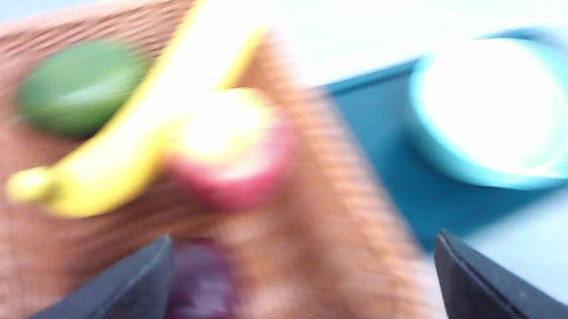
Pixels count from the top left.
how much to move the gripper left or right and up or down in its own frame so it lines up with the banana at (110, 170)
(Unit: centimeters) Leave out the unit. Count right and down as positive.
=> -11.1, 3.8
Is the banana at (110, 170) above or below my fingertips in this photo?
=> above
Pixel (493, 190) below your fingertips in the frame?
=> no
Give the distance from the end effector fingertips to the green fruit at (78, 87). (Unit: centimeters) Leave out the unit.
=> 22.6
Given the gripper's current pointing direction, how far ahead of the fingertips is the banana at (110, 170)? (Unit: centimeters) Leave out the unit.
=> 13.1
